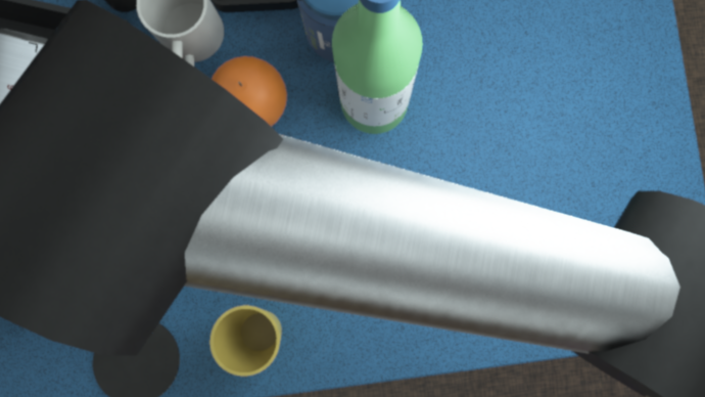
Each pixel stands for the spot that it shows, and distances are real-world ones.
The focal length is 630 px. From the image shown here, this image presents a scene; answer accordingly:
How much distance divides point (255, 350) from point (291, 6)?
1.256 ft

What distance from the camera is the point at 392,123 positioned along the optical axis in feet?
2.24

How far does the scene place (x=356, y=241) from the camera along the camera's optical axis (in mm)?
236

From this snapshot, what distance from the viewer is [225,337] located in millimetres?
639

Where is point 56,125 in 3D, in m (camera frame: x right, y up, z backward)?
(-0.089, 0.022, -0.196)

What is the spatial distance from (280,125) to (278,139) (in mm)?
489

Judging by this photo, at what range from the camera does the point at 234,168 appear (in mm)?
218

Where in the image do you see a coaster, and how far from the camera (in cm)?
(140, 369), 68.7 cm

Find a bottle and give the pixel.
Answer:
[376, 51]

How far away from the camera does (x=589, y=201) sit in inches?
27.51

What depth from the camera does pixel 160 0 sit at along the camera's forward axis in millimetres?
697

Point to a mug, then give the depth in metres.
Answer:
(178, 12), 0.729 metres

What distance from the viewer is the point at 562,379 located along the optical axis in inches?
60.08

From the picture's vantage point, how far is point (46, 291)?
0.20 metres

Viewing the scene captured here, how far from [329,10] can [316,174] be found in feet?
1.28

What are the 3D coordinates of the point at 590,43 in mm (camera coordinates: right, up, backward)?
(276, 180, -719)
